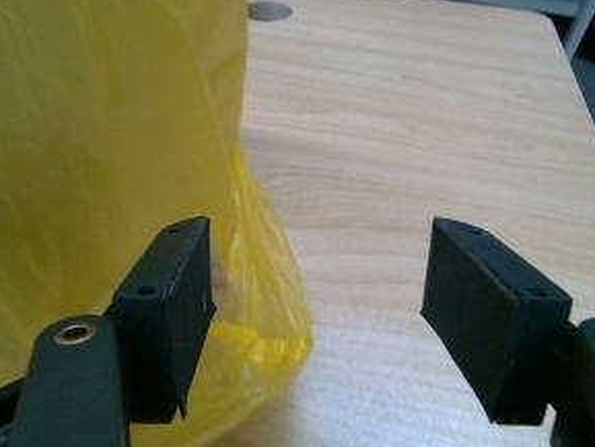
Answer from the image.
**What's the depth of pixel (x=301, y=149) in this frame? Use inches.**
Pixel (x=301, y=149) sits about 9.9 inches away.

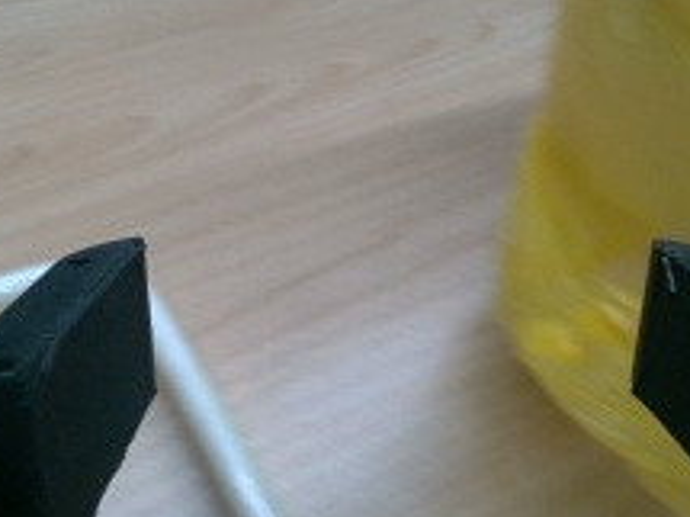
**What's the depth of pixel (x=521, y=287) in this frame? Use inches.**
Pixel (x=521, y=287) sits about 7.7 inches away.

